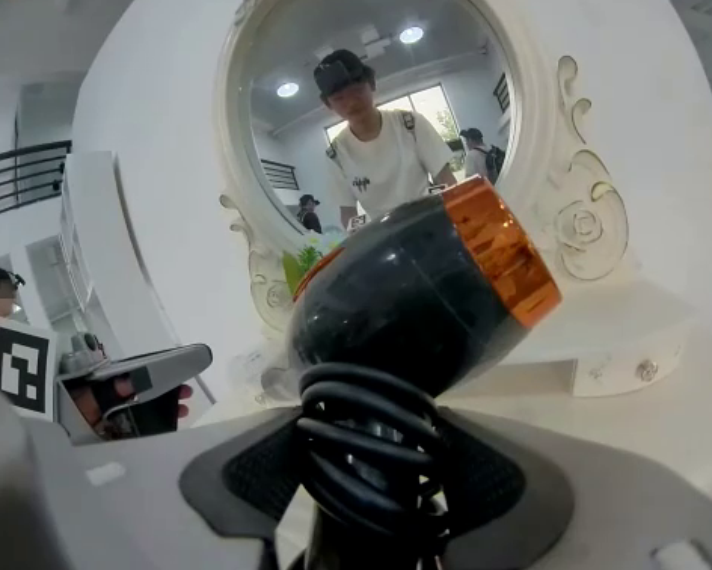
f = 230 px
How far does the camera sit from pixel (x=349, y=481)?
2.8 in.
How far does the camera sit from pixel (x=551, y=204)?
9.0 in.
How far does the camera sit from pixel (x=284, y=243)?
15.0 in.
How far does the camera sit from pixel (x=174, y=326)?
37.8 in.
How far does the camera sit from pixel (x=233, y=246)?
17.8 in.
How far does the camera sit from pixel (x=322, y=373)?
3.4 in.
